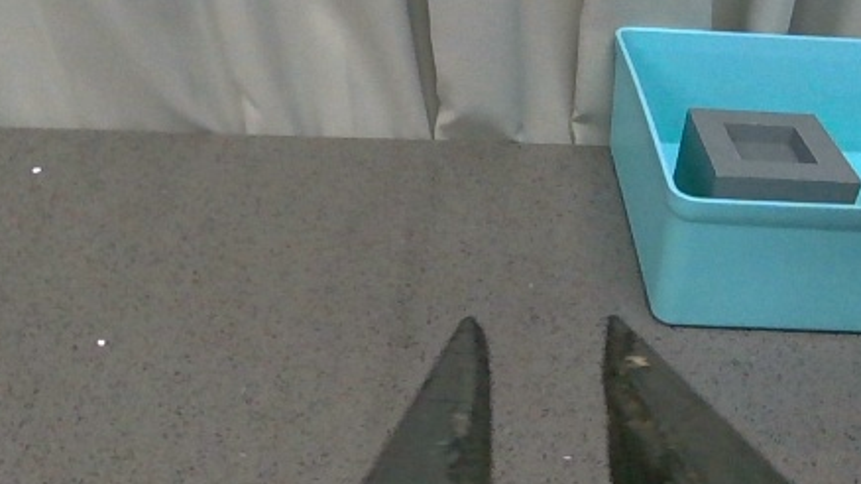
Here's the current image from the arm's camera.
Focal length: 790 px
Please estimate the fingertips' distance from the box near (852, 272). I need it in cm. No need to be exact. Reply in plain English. The box near (852, 272) is located 41 centimeters from the end effector's fingertips.
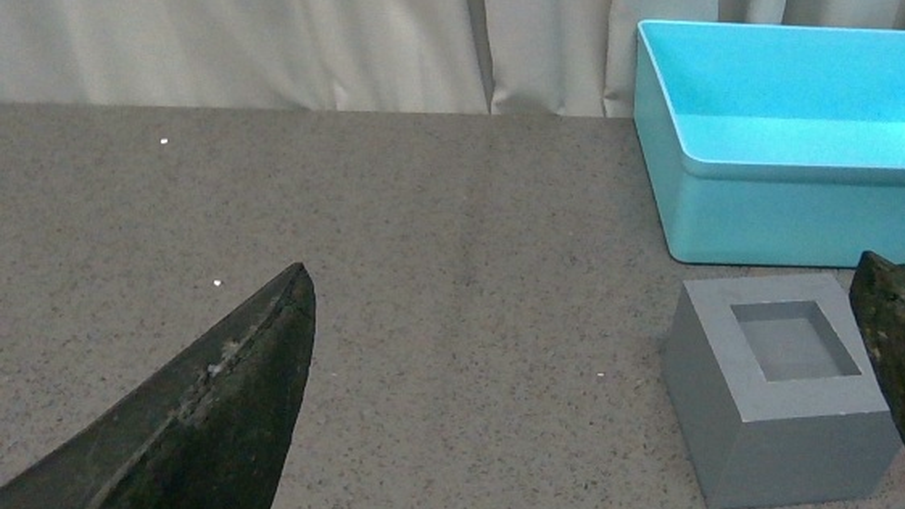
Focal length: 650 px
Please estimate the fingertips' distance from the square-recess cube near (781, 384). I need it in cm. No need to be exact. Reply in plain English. The square-recess cube near (781, 384) is located 25 centimeters from the end effector's fingertips.
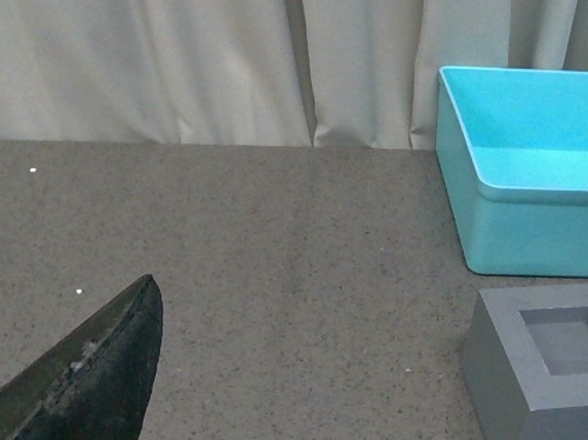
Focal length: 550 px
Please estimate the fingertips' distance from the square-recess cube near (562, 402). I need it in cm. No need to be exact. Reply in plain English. The square-recess cube near (562, 402) is located 24 centimeters from the end effector's fingertips.
